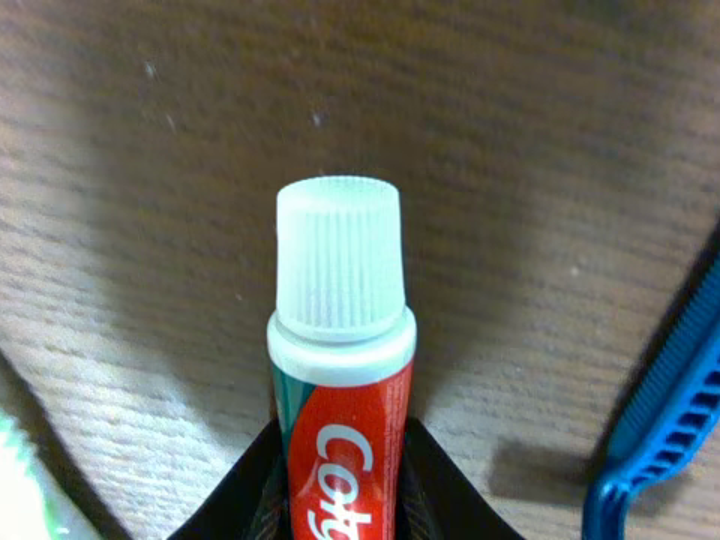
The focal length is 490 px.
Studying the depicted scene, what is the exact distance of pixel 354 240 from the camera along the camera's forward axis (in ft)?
0.229

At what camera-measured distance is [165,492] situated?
3.98 inches

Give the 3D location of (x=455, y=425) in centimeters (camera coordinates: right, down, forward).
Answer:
(1.9, 3.1, 9.9)

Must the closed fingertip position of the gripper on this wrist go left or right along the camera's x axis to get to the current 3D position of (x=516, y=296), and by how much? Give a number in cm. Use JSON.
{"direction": "right", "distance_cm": 3.4}

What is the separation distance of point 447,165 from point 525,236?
1.9 centimetres

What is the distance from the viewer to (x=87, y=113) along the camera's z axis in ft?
0.230

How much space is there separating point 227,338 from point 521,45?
0.219 feet

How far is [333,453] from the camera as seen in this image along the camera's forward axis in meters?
0.073

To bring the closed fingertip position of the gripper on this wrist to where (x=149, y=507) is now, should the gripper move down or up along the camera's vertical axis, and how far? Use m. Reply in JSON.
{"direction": "down", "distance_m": 0.018}

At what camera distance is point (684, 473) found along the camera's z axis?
109 mm

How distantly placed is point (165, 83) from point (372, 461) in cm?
6.5

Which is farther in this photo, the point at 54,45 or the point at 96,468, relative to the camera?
the point at 96,468

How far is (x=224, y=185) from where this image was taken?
0.249 ft

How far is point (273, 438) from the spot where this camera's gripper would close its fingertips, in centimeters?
1.7

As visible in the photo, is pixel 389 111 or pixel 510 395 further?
pixel 510 395

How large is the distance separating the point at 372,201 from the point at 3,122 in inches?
2.22

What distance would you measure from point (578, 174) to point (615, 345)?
35 millimetres

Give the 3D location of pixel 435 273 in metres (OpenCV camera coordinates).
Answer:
(0.013, 0.001, 0.085)

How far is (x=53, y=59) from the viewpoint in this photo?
2.63 inches

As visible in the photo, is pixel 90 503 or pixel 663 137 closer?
pixel 663 137

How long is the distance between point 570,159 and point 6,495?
0.116m

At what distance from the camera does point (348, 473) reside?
7.5 centimetres

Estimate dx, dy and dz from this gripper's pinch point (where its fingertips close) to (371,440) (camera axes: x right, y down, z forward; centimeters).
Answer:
(0.8, -0.8, -2.1)

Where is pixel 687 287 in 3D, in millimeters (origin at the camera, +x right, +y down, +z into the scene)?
(59, 3, 90)

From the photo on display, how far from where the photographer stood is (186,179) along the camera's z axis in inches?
2.96
